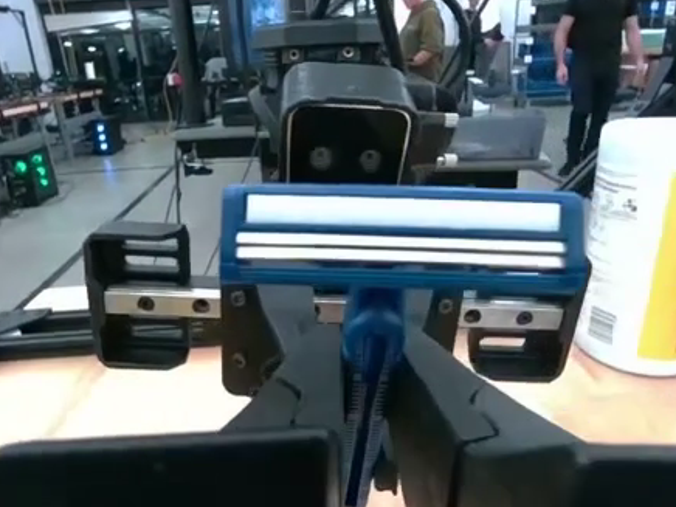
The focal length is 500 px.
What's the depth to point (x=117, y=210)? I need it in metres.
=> 3.852 m
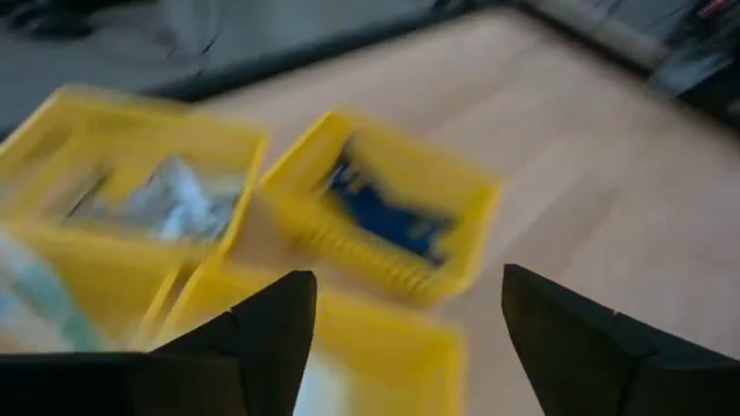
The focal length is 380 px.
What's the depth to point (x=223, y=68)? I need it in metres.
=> 0.379 m
